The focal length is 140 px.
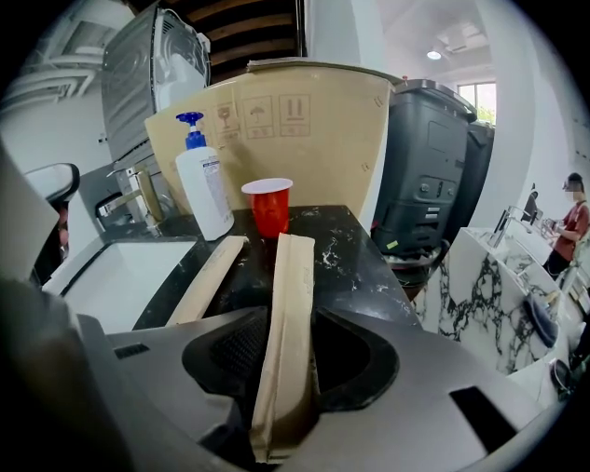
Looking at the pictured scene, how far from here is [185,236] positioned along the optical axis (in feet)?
0.825

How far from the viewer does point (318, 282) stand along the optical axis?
145 millimetres

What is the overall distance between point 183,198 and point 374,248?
444 mm

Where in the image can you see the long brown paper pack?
(290,297)

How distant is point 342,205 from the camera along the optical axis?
0.308 metres

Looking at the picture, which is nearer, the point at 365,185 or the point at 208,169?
the point at 208,169

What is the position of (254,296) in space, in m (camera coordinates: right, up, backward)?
(-0.042, -0.063, -0.138)

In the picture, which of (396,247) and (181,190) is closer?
(181,190)

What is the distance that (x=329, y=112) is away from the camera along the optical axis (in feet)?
0.609

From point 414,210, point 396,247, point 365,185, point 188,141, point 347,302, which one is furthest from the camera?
point 396,247

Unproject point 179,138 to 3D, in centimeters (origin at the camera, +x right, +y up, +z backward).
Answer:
(-24.3, 20.7, -21.1)

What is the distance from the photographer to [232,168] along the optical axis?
25.8cm

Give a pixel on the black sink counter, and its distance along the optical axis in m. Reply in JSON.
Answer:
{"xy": [362, 249], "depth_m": 0.182}

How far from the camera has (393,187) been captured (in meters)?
0.570

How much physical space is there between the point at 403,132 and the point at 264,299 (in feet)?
2.582

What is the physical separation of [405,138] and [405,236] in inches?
19.29

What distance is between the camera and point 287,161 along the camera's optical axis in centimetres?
24.8

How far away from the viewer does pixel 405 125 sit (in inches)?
16.72

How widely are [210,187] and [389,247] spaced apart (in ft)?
2.780
